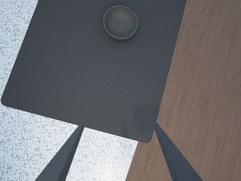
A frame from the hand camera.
How do I reposition the tool tip sideways and up or down so it's aimed at the bowl at (120, 22)? Tell me briefly.
Answer: Correction is 0.3 cm to the right and 10.1 cm up.
